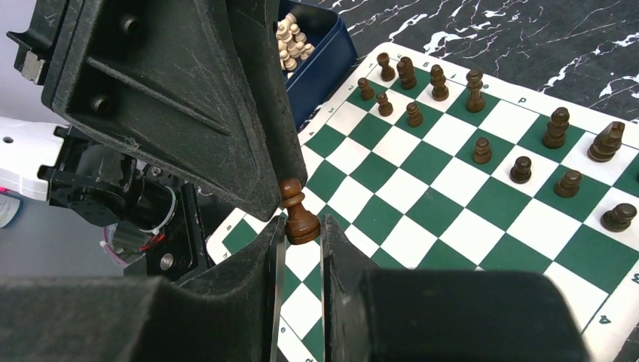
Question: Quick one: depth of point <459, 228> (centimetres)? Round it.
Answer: 28 cm.

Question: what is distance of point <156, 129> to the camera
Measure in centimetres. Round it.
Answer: 12 cm.

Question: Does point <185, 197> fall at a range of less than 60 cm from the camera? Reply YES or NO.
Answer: YES.

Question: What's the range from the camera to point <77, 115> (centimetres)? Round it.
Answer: 11 cm.

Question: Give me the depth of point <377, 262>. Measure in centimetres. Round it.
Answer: 29 cm.

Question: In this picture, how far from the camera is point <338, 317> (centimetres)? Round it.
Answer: 5 cm.

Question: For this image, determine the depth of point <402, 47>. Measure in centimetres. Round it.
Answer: 39 cm.

